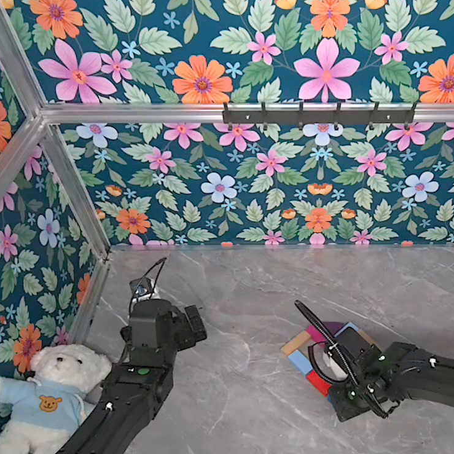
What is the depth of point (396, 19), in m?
0.82
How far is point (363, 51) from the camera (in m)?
0.86
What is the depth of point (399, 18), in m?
0.82
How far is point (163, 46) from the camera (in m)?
0.86
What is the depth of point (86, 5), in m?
0.80
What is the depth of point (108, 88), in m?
0.92
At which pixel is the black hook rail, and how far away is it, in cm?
(239, 112), 93.9 cm
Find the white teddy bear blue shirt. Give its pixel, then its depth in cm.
(43, 405), 84.9 cm
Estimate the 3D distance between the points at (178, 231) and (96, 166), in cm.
25.6
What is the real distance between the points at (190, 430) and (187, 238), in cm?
54.5
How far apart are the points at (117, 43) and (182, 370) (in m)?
0.67
